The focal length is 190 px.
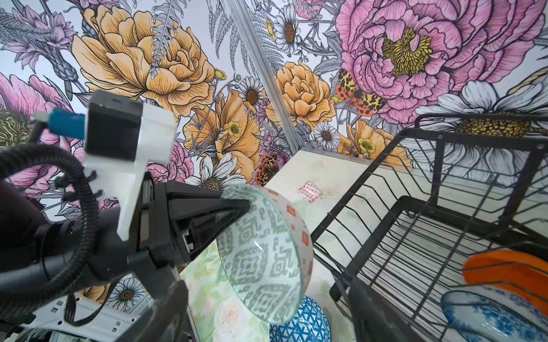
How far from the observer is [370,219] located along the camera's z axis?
1.706 feet

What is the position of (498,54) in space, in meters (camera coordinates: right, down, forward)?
(0.390, -0.204, 0.327)

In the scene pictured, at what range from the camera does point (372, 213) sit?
52.9 cm

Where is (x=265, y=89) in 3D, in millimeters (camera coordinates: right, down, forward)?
(-12, -362, 802)

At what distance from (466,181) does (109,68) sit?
97.2cm

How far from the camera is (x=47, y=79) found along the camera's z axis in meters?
0.46

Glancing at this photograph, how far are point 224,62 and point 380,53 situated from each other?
0.49 metres

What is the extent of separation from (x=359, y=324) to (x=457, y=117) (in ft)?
1.79

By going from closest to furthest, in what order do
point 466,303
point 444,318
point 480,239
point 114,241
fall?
1. point 114,241
2. point 466,303
3. point 444,318
4. point 480,239

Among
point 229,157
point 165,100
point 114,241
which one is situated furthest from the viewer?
point 229,157

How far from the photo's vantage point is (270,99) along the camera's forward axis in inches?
32.67

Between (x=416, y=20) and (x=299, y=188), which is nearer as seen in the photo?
(x=416, y=20)

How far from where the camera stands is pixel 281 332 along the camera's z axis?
389 mm

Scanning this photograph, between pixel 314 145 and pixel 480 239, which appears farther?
pixel 314 145

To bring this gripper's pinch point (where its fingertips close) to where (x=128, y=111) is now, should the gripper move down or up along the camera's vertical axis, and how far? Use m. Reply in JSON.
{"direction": "up", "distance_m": 0.088}

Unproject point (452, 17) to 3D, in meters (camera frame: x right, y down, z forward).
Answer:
(0.323, -0.270, 0.339)

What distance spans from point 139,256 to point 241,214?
9.8 centimetres

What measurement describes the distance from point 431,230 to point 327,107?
0.46 meters

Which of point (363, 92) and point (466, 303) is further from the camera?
point (363, 92)

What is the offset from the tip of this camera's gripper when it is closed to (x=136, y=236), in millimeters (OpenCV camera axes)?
(-97, -12, 48)

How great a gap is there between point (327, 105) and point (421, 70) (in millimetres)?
286

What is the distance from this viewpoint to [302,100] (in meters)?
0.75

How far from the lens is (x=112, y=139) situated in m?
0.11

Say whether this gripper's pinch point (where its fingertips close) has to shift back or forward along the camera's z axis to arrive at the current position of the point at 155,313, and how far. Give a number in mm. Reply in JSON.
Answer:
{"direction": "back", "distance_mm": 23}

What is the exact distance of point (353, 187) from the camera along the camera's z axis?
0.30 meters

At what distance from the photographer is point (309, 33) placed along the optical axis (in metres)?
0.55

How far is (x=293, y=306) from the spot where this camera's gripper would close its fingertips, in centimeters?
8.9
